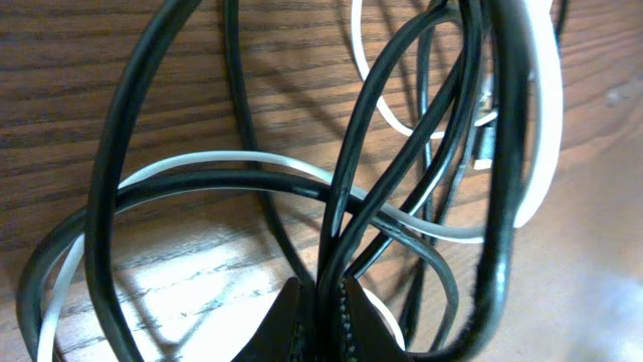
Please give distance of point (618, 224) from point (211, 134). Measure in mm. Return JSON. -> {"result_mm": 385}
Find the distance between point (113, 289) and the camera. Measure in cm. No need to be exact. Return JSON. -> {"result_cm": 9}
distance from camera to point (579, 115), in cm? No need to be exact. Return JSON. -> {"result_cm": 23}
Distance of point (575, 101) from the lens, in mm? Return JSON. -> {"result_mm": 222}
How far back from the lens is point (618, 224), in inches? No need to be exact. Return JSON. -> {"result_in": 12}
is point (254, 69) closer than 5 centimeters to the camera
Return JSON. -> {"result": false}
